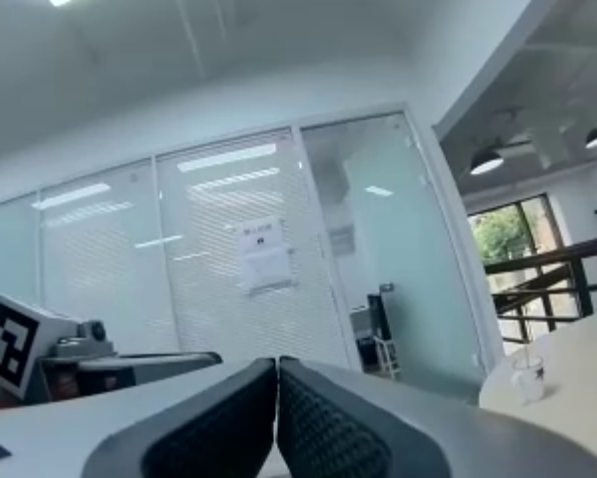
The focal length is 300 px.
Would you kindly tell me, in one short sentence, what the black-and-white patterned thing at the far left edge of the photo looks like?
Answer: It looks like a printed square marker with a black-and-white pattern.
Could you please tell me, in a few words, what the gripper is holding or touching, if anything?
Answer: Nothing, it's empty.
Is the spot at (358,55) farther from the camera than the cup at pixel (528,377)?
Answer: Yes
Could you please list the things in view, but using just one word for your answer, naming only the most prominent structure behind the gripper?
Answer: Partition
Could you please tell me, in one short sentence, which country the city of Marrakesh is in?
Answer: Marrakesh is in Morocco.
